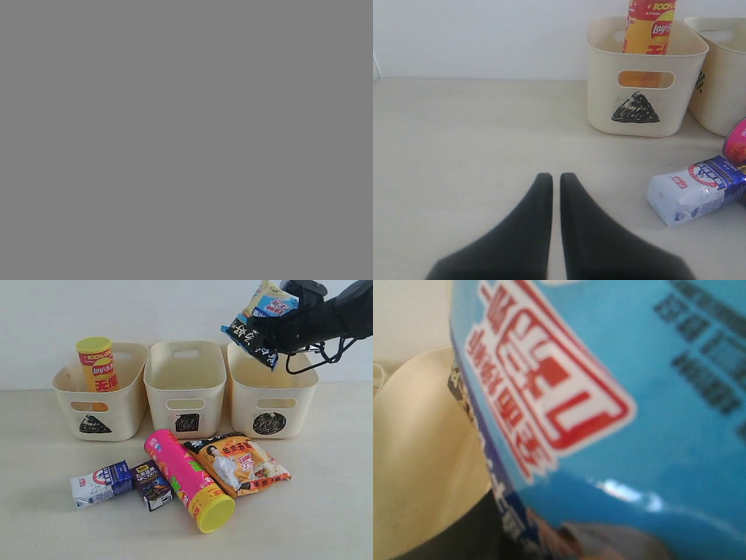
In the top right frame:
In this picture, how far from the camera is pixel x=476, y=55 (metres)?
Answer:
0.669 metres.
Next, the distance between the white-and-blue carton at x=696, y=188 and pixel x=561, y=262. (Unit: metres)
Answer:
0.169 metres.
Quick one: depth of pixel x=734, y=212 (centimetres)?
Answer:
35.6 centimetres.
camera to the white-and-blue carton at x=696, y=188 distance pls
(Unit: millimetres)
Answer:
321 millimetres.
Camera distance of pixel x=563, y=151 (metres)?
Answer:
0.458 metres.
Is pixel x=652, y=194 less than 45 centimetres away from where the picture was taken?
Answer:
Yes.
